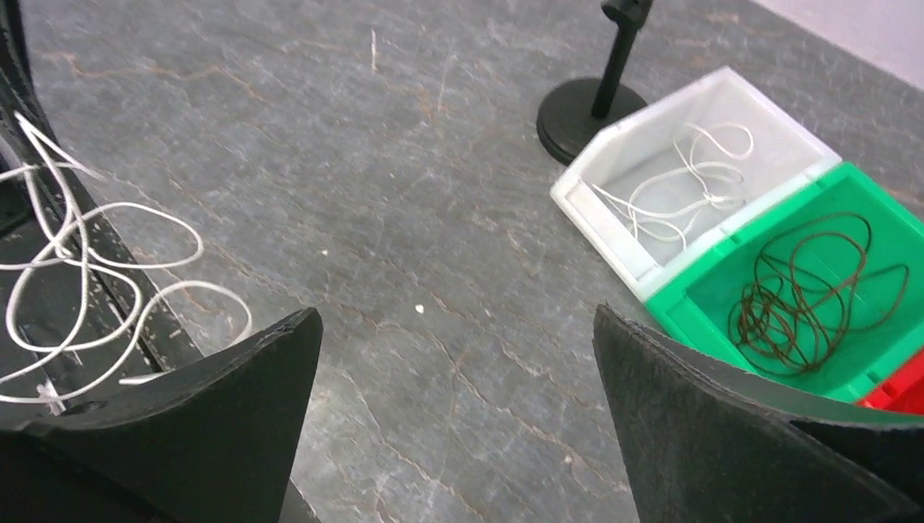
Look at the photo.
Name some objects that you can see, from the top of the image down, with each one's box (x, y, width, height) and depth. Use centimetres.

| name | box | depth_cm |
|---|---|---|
| white plastic bin | [551, 68, 290, 234] | 37.7 |
| black round stand | [536, 78, 110, 87] | 45.0 |
| green plastic bin | [646, 163, 278, 239] | 33.5 |
| brown cord | [728, 212, 182, 165] | 37.5 |

